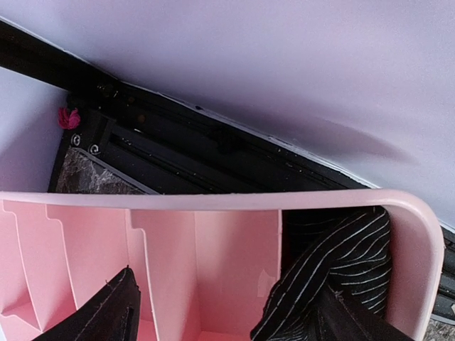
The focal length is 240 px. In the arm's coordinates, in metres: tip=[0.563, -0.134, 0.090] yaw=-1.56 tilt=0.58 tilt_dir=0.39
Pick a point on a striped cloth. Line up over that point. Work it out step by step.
Striped cloth: pixel (338, 245)
Spot straight below the gripper: (246, 252)
Error right in the image ≈ 0.046 m
Error up in the image ≈ 0.023 m
Image right, in the arm's axes = (cos(yaw), sin(yaw)) = (cos(-1.56), sin(-1.56)) = (0.011, -1.000)
Image up, in the arm's axes = (-sin(yaw), cos(yaw)) = (1.000, 0.011)
Move = error right × image right + error up × image up = 0.046 × (0.011, -1.000) + 0.023 × (1.000, 0.011) = (0.024, -0.046) m
Goal = tip + move = (0.563, -0.134) + (0.024, -0.046) = (0.587, -0.180) m
Distance to move = √(0.024² + (-0.046)²) = 0.052 m
Lined up to begin with (within 0.02 m)? 0.052 ≥ 0.02, so no
